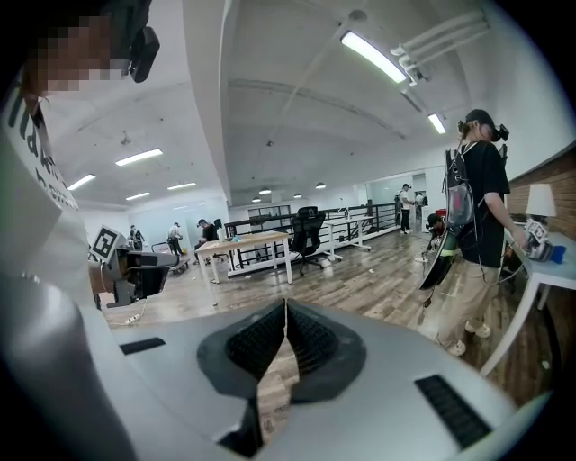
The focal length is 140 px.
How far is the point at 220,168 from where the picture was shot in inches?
98.94

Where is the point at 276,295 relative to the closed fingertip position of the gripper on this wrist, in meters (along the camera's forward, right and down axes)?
(1.592, -0.121, 0.750)

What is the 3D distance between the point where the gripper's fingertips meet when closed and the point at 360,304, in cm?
157.9

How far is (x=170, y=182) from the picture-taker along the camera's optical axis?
473.1 centimetres

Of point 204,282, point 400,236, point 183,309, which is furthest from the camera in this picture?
point 400,236

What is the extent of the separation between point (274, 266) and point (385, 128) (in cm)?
503.7

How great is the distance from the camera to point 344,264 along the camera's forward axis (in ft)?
7.712

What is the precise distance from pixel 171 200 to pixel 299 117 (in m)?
5.991

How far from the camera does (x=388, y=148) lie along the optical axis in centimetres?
396.0

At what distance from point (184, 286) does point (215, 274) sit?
743mm

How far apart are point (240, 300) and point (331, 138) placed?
16.222 feet

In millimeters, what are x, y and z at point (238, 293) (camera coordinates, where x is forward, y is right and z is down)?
(1858, -714, 861)

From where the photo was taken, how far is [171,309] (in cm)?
142.0

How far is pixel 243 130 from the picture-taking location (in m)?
2.894

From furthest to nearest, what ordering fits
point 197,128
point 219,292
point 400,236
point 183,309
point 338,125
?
point 400,236 > point 338,125 > point 197,128 > point 219,292 > point 183,309

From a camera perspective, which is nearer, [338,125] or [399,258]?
[399,258]

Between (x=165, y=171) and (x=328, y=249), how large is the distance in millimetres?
6731

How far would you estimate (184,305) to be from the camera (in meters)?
1.530

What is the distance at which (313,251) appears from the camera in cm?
218.4

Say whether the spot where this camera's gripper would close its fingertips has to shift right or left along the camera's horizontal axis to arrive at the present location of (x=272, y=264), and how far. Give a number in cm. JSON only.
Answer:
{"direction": "left", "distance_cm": 28.0}

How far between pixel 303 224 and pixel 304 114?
281.6cm

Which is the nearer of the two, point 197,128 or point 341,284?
point 341,284

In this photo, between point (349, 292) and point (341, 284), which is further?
point (341, 284)

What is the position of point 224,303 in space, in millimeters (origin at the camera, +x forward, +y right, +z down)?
(1595, -816, 912)

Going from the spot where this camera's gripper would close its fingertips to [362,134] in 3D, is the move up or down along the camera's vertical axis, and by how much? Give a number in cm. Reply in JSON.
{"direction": "up", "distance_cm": 325.6}

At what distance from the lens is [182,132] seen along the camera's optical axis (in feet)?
8.401

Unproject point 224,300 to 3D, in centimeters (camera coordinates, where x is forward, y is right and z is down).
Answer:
(168.0, -85.3, 90.4)
